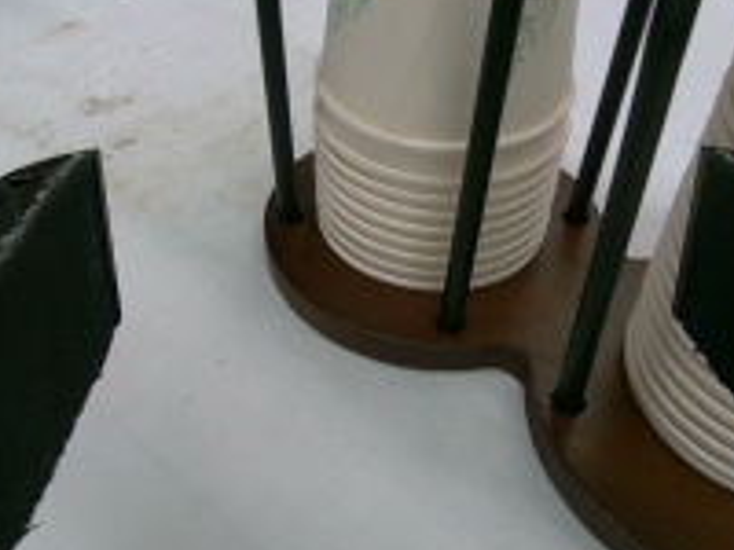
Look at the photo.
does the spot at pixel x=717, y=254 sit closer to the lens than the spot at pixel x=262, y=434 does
Yep.
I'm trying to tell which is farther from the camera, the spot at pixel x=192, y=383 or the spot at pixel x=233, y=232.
spot at pixel x=233, y=232
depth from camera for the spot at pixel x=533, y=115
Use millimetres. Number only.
201
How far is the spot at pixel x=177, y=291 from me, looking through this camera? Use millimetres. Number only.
240
